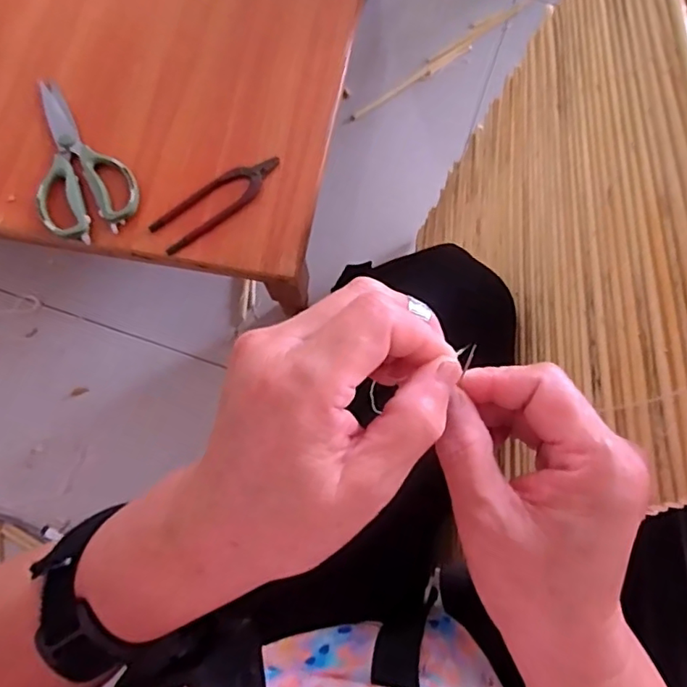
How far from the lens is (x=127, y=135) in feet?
2.10

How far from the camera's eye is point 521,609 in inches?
8.12

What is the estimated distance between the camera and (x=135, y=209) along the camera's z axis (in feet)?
2.00

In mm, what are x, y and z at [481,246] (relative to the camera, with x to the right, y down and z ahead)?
(138, -97, 539)

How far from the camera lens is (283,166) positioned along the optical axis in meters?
0.61

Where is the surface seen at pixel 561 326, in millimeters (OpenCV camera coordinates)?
(146, -12, 363)

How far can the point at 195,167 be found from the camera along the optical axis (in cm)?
62.9

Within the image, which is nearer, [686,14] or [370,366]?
[370,366]

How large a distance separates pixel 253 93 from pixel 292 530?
1.937 feet

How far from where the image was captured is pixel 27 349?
2.748 ft

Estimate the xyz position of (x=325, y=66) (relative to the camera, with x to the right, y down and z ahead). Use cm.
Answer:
(-2.1, -32.6, 63.5)

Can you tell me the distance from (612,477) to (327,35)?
2.065ft

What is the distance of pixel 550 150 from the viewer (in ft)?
1.44

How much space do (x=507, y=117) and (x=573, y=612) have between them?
497mm

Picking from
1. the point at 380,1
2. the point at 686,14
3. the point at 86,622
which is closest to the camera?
the point at 86,622

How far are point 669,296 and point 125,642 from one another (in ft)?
0.95

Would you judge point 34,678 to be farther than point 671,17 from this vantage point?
No

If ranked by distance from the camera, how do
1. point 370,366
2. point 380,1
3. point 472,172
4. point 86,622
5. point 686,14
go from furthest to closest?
1. point 380,1
2. point 472,172
3. point 686,14
4. point 86,622
5. point 370,366

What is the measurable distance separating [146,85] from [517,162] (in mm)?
446

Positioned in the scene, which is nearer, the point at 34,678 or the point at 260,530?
the point at 260,530

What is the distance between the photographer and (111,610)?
229 mm

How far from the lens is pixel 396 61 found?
3.320ft

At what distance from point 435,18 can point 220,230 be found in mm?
680
